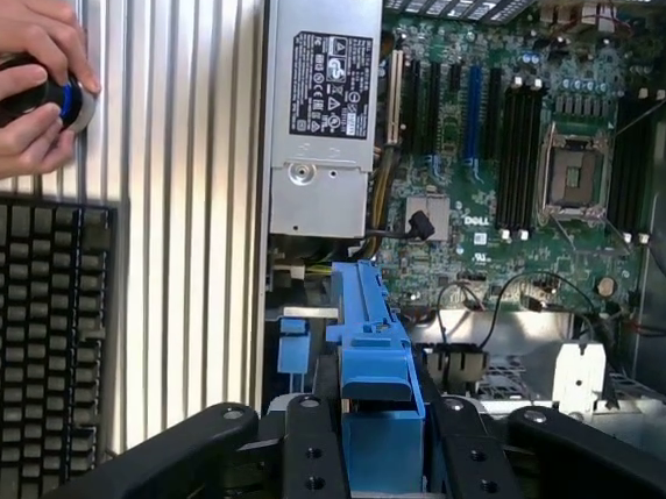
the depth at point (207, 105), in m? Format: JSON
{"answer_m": 0.447}
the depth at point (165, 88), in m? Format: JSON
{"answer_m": 0.440}
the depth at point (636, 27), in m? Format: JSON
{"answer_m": 0.462}
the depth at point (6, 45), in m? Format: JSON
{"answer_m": 0.361}
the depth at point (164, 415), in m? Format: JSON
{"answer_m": 0.482}
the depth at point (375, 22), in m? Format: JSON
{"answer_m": 0.289}
